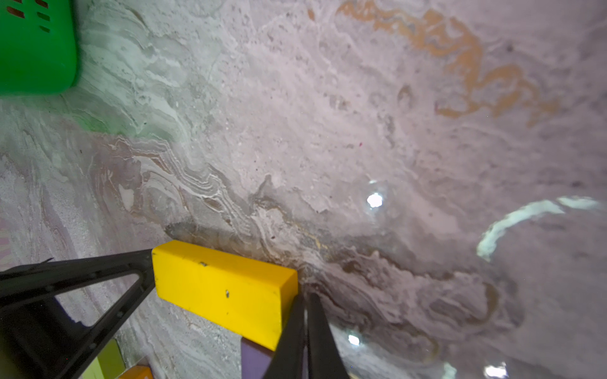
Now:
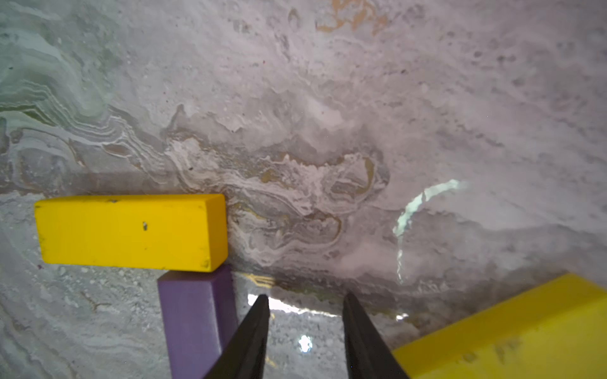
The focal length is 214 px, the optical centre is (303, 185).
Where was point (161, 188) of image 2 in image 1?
[245, 247]
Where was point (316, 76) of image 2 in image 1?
[428, 170]
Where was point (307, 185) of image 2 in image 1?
[398, 291]
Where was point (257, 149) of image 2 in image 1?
[342, 236]
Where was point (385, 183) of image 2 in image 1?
[515, 324]
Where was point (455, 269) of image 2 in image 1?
out of view
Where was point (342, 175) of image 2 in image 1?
[448, 294]
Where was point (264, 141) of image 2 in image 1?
[351, 229]
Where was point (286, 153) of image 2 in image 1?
[376, 250]
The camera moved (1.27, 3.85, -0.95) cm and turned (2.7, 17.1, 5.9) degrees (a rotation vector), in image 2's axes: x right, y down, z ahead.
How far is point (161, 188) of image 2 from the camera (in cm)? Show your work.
Same point in image 1: (245, 247)
Lens distortion: small
Without the rotation = (245, 247) rotated by (-2.7, -17.1, -5.9) degrees = (175, 278)
Parallax in y = 278 − 188 = 90 px
Pixels from centre = 278 − 185 = 93 px
Depth = (focal length × move down − pixels from centre × move ahead) / parallax = (214 × 3.85 − 93 × (-0.95)) / 90 = (823.9 − (-88.35)) / 90 = 912.25 / 90 = 10.1 cm
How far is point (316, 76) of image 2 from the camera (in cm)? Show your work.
Same point in image 1: (428, 170)
Lens distortion: small, but non-square pixels can throw off triangulation
Depth ≈ 8.9 cm
